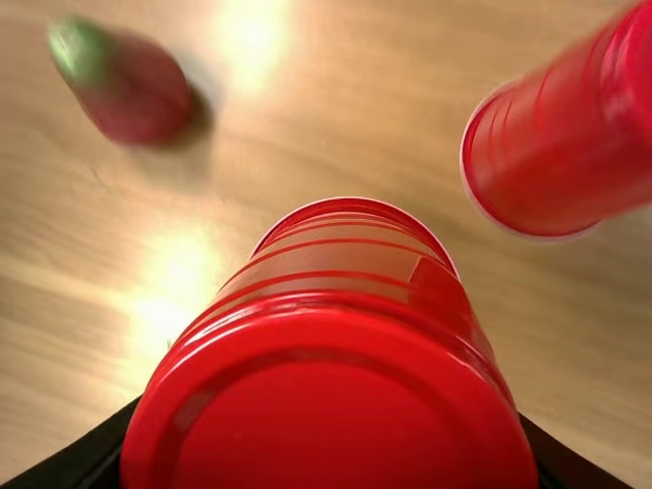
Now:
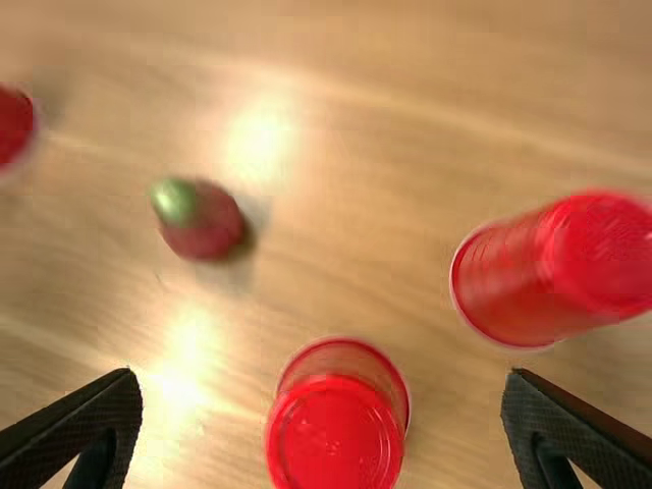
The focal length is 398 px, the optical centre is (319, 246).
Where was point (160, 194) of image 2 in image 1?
[57, 40]
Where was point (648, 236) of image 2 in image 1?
out of view
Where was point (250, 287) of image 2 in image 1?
[209, 178]
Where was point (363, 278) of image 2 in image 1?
[351, 160]
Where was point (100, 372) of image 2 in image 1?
[44, 290]
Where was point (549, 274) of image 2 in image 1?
[627, 114]
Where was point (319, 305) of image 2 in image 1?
[298, 196]
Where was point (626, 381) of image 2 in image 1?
out of view
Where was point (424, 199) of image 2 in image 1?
[429, 51]
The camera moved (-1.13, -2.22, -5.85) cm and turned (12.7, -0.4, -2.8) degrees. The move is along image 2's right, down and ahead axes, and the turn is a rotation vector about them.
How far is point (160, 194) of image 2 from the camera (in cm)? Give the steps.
In image 1: (57, 40)
Lens distortion: small
With the camera's turn undone = (57, 40) rotated by (-12.7, 0.4, 2.8) degrees = (90, 131)
Shift in x = 90 - 160 = -70 px
Pixels from centre = 90 - 319 = -229 px
Depth = (focal length × move right - pixels from centre × move ahead) / shift = (398 × (-1.13) - (-229) × (-5.85)) / (-70) = (-449.74 - 1339.65) / (-70) = -1789.39 / (-70) = 25.6 cm
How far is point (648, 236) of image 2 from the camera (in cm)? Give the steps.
In image 1: out of view, so can't triangulate
Depth by eye ≈ 18.4 cm
